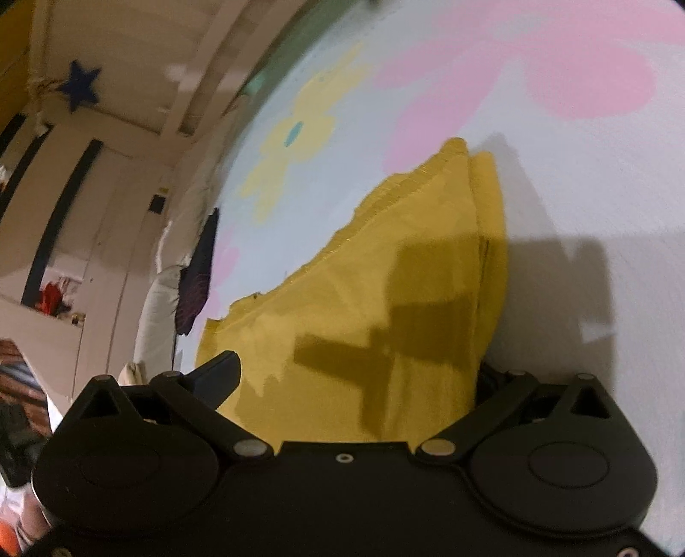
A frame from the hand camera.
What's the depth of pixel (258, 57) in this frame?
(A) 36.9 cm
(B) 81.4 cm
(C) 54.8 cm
(B) 81.4 cm
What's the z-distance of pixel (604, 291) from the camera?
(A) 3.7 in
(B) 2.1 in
(A) 3.7 in
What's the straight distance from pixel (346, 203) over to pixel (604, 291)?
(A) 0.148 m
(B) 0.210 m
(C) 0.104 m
(B) 0.210 m
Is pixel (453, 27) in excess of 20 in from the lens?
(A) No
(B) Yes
(A) No
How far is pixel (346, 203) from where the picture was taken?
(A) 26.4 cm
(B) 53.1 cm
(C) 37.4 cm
(A) 26.4 cm
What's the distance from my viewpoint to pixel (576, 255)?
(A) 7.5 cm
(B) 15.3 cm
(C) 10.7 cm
(C) 10.7 cm
